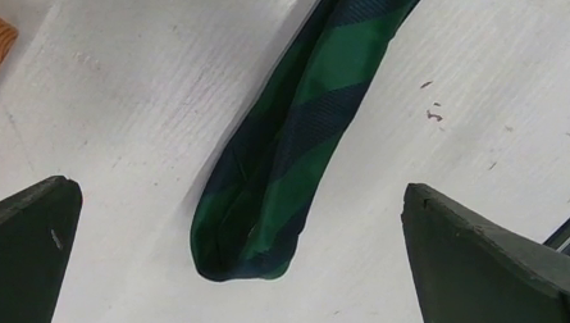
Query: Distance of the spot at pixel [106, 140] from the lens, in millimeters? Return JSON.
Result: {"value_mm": 216}
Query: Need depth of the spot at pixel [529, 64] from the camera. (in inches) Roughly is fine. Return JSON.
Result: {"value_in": 9}
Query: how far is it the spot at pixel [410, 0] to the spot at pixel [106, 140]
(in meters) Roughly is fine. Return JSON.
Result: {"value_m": 0.13}
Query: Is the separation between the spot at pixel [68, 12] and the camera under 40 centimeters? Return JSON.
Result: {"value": true}
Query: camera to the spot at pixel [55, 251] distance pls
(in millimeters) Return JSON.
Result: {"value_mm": 133}
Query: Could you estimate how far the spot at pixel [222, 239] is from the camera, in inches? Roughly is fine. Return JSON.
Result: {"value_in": 10}
